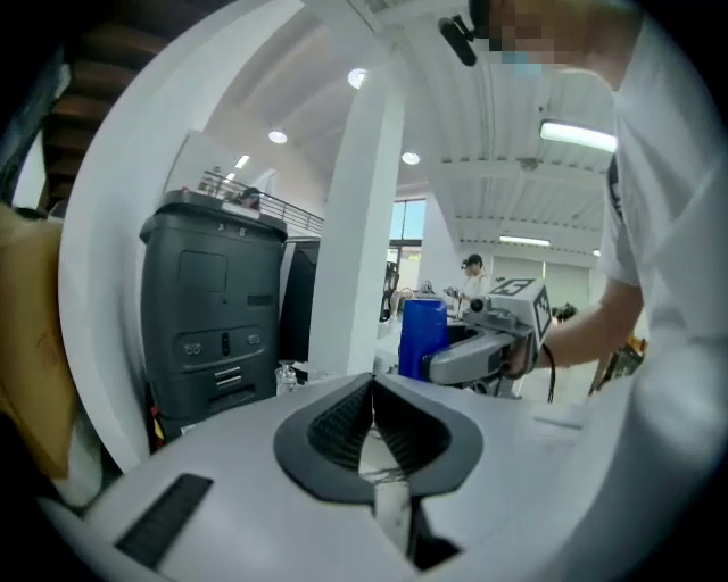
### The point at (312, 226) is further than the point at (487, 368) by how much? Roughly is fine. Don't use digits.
Six thousand four hundred sixty-four millimetres.

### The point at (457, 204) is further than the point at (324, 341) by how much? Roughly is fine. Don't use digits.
Two thousand two hundred fifty-four millimetres.

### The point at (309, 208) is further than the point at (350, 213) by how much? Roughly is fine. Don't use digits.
Five thousand four hundred eighty-seven millimetres.

